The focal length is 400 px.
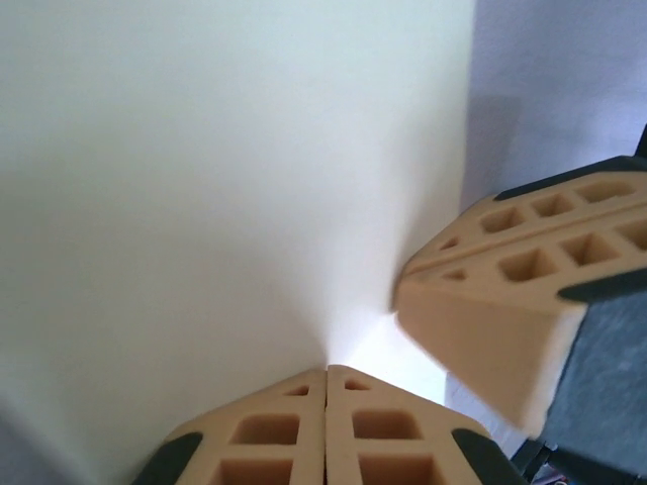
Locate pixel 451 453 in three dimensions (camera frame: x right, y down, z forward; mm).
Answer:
(19, 31, 57)

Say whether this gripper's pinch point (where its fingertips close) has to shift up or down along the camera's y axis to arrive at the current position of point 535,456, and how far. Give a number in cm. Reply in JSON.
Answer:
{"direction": "down", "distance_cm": 17.8}

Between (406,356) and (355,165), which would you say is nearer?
(355,165)

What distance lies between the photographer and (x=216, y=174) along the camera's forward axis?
0.055m

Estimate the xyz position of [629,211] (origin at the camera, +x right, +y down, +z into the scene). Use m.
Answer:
(0.068, -0.006, 0.086)

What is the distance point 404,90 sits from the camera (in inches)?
2.86

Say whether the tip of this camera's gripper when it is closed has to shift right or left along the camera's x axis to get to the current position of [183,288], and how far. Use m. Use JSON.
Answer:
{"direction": "left", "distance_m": 0.021}

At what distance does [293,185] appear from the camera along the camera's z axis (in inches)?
2.54

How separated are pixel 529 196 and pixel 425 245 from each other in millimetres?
33

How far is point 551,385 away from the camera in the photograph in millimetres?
78

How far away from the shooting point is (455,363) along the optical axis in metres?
0.093

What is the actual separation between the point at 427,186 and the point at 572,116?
0.078 meters

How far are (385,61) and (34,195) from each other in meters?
0.055

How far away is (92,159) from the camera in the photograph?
4.4 centimetres

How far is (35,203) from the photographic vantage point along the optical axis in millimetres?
42

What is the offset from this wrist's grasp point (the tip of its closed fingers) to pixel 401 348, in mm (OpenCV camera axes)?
(23, -3, 21)

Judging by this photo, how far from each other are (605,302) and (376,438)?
47 mm

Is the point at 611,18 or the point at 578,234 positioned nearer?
the point at 578,234

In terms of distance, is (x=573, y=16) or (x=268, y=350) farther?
(x=573, y=16)

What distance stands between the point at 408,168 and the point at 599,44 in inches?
3.60

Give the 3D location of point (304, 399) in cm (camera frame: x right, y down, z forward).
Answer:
(-0.3, 3.0, 7.4)

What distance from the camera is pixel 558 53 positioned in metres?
0.106

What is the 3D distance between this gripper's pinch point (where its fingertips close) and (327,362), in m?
0.006

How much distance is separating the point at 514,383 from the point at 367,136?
0.059 meters

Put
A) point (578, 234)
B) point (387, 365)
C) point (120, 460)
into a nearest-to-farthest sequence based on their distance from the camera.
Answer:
1. point (120, 460)
2. point (578, 234)
3. point (387, 365)

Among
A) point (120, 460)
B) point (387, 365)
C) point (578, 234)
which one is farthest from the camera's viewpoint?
point (387, 365)

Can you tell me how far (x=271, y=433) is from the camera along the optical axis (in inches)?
2.87
